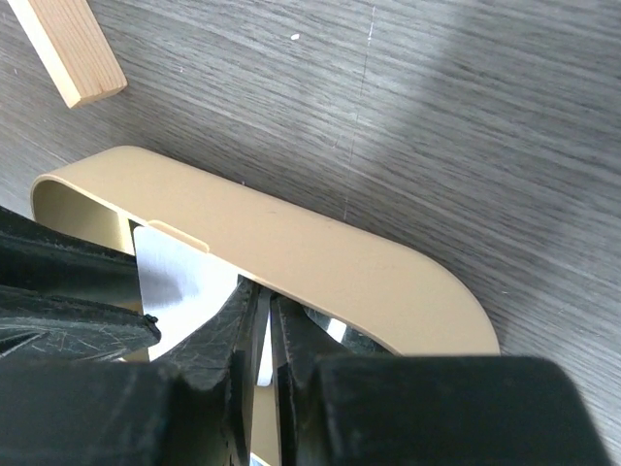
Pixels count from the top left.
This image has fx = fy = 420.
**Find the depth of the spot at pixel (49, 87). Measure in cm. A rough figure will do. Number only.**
19

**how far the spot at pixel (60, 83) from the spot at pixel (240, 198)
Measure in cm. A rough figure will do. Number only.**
8

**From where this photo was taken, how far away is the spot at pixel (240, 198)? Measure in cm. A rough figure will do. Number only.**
14

